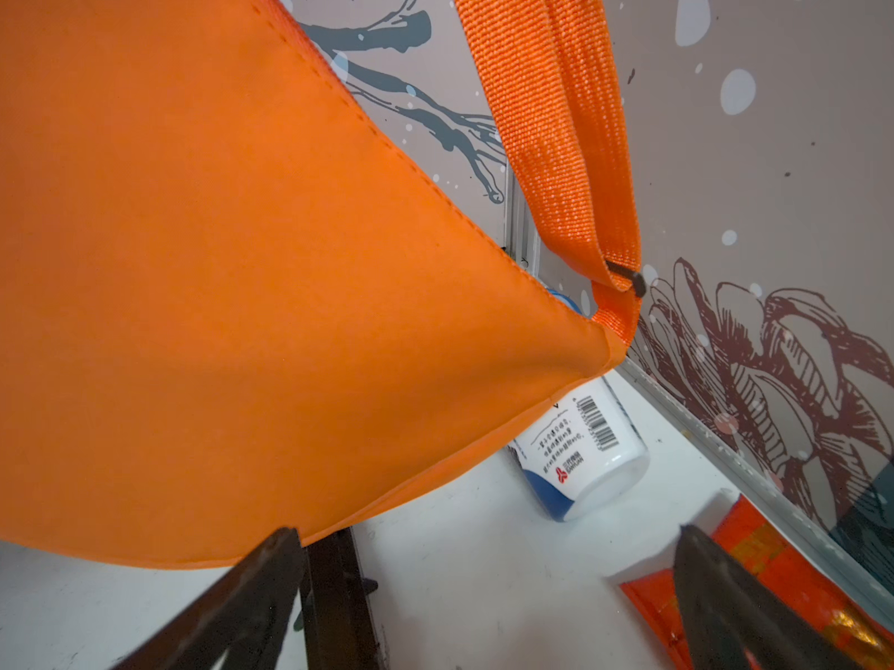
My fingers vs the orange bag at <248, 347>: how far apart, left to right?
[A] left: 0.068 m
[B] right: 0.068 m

[A]

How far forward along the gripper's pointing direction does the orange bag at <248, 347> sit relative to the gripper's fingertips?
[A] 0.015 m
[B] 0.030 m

[B]

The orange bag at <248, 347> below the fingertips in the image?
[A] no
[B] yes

[A]

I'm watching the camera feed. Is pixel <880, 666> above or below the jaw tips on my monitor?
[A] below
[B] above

[A]

